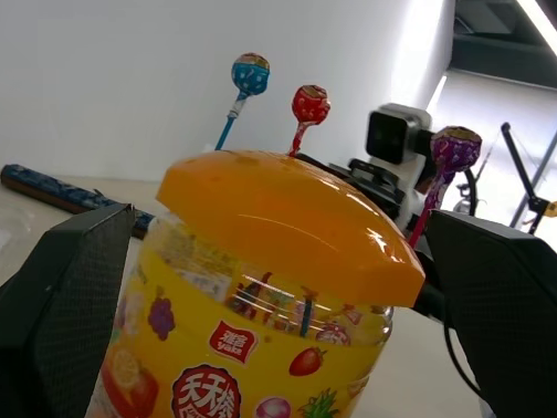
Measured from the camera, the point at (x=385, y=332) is 18.5 cm away.
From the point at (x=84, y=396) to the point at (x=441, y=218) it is 8.1 cm.
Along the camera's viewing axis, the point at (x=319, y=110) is 32.9 cm out.
